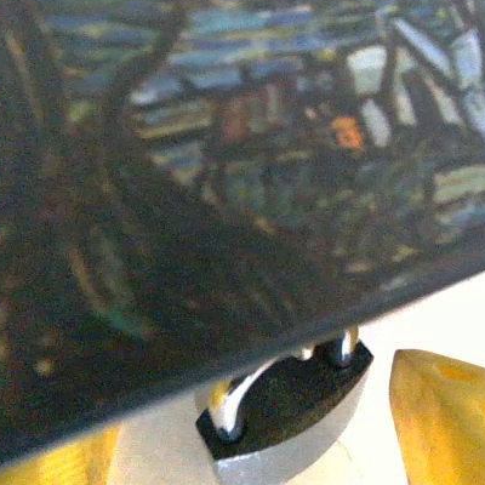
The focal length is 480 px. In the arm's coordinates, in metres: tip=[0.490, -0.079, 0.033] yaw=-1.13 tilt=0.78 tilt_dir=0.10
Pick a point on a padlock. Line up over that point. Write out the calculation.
Padlock: pixel (287, 399)
Where the gripper would land: (246, 374)
Gap right in the image ~ 0.009 m
Gap up in the image ~ -0.005 m
Image right, in the arm's axes = (cos(yaw), sin(yaw)) = (cos(-1.13), sin(-1.13)) = (0.427, -0.904)
Image up, in the arm's axes = (-sin(yaw), cos(yaw)) = (0.904, 0.427)
Move = gap right * image right + gap up * image up = 0.009 * (0.427, -0.904) + (-0.005) * (0.904, 0.427) = (-0.001, -0.010) m
Target = tip + move = (0.490, -0.079) + (-0.001, -0.010) = (0.489, -0.089) m
Length of the move = sqrt((-0.001)**2 + (-0.010)**2) = 0.010 m
Lined up to begin with (within 0.02 m)? 0.010 < 0.02, so yes
